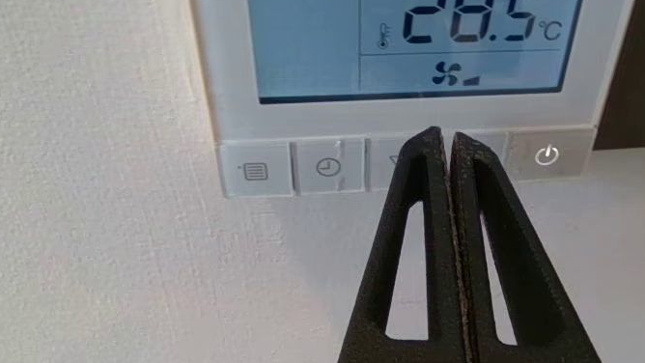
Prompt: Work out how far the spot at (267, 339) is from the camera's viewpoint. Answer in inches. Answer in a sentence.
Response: The spot at (267, 339) appears at a camera distance of 8.1 in.

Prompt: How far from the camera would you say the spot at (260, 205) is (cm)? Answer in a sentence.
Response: The spot at (260, 205) lies at roughly 17.3 cm from the camera.

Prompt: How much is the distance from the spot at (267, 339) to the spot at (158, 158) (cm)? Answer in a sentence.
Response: The segment joining the spot at (267, 339) and the spot at (158, 158) has a length of 7.5 cm.

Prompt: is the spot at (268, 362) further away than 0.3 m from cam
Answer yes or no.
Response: no

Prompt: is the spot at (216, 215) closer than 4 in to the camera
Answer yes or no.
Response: no

